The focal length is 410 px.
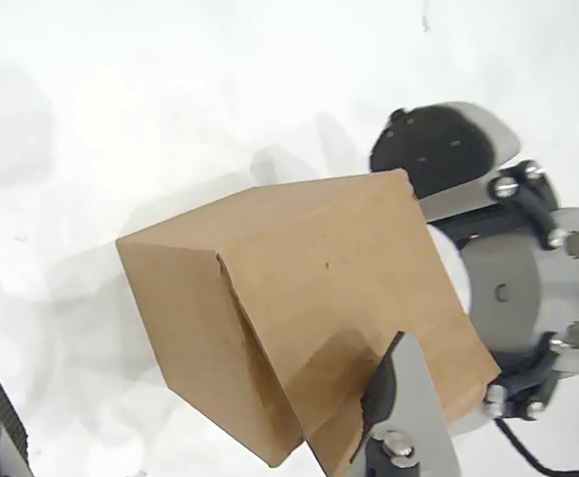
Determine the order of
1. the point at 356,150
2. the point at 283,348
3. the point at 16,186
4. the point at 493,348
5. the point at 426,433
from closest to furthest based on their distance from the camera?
the point at 426,433 < the point at 283,348 < the point at 16,186 < the point at 493,348 < the point at 356,150

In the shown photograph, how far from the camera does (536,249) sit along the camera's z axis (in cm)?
19.5

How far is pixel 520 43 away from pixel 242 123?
287mm

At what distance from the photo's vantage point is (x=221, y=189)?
0.204 metres

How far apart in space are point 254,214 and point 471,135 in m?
0.091

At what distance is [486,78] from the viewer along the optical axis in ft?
1.178

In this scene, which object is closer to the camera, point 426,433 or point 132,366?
point 426,433

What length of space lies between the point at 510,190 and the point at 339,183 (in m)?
0.075

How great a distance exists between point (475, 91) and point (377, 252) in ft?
0.829

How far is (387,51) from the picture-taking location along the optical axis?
28.0 cm

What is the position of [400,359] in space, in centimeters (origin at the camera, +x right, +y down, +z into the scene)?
(2.9, 3.2, 11.3)

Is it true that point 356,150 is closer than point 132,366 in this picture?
No

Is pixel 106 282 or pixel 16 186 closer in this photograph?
pixel 16 186

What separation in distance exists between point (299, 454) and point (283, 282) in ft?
0.607

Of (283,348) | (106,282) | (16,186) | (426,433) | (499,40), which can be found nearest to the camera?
(426,433)

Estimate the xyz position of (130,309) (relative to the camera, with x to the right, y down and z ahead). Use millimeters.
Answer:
(-70, 30, 173)

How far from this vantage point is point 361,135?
0.886 ft

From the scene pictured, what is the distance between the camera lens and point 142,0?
0.174 meters

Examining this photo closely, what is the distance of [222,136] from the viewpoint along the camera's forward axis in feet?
0.667

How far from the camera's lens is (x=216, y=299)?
11.9 centimetres

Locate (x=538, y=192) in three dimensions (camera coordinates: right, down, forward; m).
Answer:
(0.105, -0.018, 0.207)

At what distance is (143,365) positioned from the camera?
178 millimetres

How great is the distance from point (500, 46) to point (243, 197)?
0.922 feet
